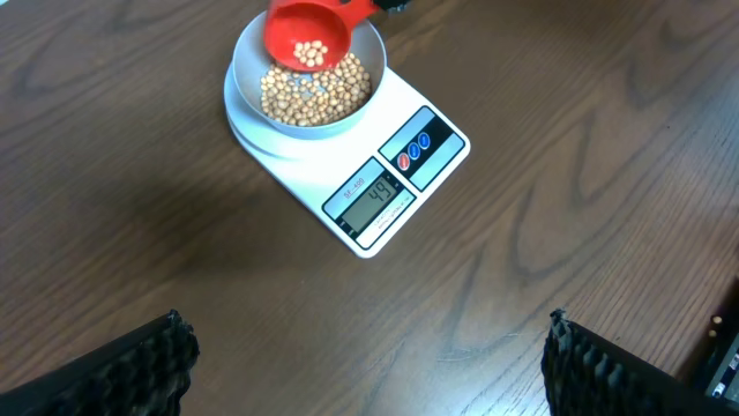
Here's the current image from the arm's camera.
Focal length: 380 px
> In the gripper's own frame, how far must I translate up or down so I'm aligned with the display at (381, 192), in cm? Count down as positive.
6.3
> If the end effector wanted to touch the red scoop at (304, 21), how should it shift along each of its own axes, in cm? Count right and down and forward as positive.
(-5.1, -7.5, 24.2)
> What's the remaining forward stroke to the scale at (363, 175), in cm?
24.5
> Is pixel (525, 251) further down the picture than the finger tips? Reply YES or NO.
NO
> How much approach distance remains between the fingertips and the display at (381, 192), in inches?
9.4
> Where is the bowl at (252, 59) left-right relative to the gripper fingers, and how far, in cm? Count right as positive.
-10.0
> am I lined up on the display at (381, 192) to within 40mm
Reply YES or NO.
NO
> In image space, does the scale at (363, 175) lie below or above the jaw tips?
above
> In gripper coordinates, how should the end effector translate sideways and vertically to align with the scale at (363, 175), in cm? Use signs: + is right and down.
(-0.8, 5.0)
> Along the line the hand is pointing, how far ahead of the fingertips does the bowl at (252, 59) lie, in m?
0.265
